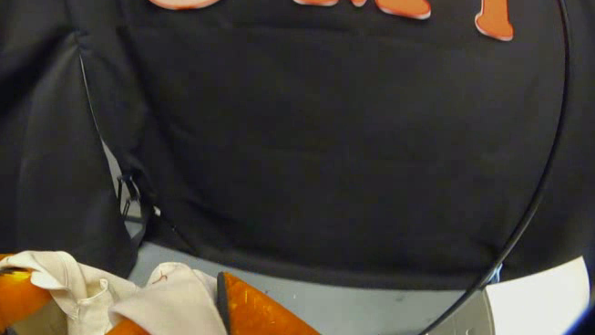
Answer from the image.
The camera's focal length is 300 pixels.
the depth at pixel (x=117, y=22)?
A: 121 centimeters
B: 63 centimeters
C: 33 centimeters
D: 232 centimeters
B
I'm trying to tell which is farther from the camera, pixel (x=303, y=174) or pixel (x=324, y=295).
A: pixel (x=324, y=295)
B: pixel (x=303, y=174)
A
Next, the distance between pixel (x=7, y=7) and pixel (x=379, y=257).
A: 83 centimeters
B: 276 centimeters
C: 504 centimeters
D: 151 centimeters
D
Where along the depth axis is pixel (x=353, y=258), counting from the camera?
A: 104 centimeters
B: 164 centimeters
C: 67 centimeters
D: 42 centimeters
A
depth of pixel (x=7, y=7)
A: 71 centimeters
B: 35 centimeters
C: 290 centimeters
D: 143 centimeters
B
